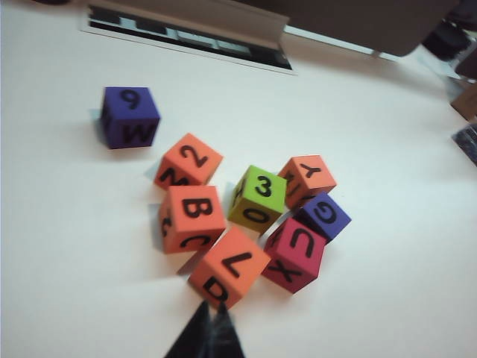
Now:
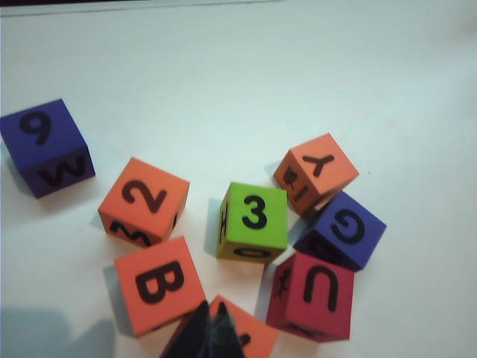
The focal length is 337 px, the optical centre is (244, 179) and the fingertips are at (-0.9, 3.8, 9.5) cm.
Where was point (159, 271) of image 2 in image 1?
[198, 201]
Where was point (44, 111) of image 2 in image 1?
[136, 91]
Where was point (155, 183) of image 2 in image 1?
[201, 151]
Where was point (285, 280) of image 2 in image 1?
[277, 236]
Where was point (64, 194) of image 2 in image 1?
[128, 151]
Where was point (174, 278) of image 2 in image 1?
[206, 208]
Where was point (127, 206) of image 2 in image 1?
[182, 158]
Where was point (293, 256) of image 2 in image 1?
[285, 221]
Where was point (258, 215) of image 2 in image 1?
[266, 188]
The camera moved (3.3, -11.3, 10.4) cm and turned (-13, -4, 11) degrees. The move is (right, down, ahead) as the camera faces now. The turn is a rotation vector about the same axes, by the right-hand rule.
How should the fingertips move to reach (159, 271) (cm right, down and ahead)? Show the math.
Match in image 1: (198, 201)
Lens distortion: small
With the camera's turn undone = (198, 201) rotated by (13, 4, -11) degrees = (219, 131)
Shift in y = 131 − 271 = -140 px
Pixels from centre = 131 − 179 = -48 px
Depth = (focal length × move down − pixels from centre × move ahead) / shift = (337 × (-11.3) − (-48) × 10.4) / (-140) = (-3808.1 − (-499.2)) / (-140) = -3308.9 / (-140) = 23.6 cm
Right of the camera ≈ -5.9 cm
Down from the camera ≈ 6.3 cm
From the fingertips = (right, down, depth) − fingertips = (-5.9, 6.3, 23.6) − (-0.9, 3.8, 9.5) = (-5.0, 2.5, 14.1) cm
Is that point where the fingertips would close? no
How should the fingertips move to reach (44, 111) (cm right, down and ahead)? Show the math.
Match in image 1: (136, 91)
Lens distortion: small
With the camera's turn undone = (136, 91) rotated by (13, 4, -11) degrees = (130, 29)
Shift in x = 130 − 44 = 86 px
Pixels from centre = 130 − 244 = -114 px
Depth = (focal length × move right − pixels from centre × move ahead) / shift = (337 × 3.3 − (-114) × 10.4) / 86 = (1112.1 − (-1185.6)) / 86 = 2297.7 / 86 = 26.7 cm
Right of the camera = (x − centre x) × depth / focal length = (44 − 244) × 26.7 / 337 = -15.8 cm
Down from the camera = (y − centre y) × depth / focal length = (111 − 179) × 26.7 / 337 = -5.4 cm
From the fingertips = (right, down, depth) − fingertips = (-15.8, -5.4, 26.7) − (-0.9, 3.8, 9.5) = (-14.9, -9.2, 17.2) cm
Is that point where the fingertips would close? no
